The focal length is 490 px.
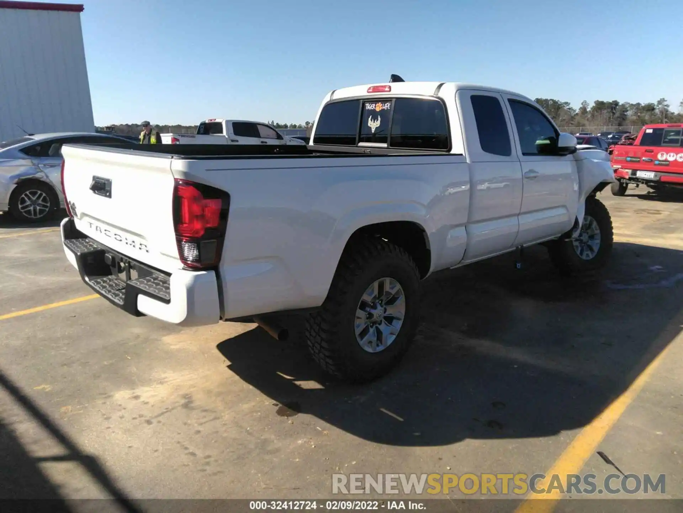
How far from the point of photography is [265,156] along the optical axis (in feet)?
8.74

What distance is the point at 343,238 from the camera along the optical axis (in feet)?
10.00

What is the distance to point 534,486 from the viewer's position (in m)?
2.53

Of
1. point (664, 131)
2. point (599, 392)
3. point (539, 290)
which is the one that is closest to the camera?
point (599, 392)

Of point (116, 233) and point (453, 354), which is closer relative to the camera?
point (116, 233)

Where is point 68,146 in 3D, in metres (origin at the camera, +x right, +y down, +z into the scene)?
(-2.05, -0.82, 3.66)

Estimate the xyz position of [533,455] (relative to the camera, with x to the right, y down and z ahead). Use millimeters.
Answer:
(1076, 1114, 2746)

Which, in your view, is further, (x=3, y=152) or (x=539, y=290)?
(x=3, y=152)

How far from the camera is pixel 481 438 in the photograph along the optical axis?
9.45 ft

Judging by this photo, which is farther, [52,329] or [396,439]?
[52,329]

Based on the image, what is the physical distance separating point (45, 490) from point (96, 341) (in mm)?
1808

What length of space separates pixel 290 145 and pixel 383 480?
13.2 feet

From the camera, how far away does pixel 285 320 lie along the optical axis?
4676mm

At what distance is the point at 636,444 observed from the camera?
2.84 metres

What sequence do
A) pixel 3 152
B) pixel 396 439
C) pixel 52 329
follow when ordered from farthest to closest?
pixel 3 152 > pixel 52 329 > pixel 396 439

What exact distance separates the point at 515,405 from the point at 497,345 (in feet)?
3.03

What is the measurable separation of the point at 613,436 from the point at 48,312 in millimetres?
4773

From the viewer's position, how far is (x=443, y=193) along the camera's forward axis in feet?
12.1

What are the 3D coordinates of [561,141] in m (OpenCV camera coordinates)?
(2.22, -1.16, 4.93)

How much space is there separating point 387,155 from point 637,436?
2294mm

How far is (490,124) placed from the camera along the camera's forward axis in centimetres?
430

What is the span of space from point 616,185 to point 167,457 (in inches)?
553

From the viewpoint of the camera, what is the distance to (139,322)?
4.48m
